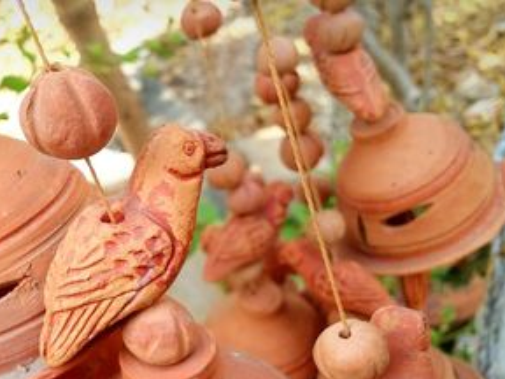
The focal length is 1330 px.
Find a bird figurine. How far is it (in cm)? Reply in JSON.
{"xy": [127, 243], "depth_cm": 38.5}
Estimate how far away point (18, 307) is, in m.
0.42
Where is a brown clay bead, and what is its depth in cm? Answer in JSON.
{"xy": [69, 113], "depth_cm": 37.0}
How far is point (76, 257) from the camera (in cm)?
38.9
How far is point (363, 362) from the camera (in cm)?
37.0
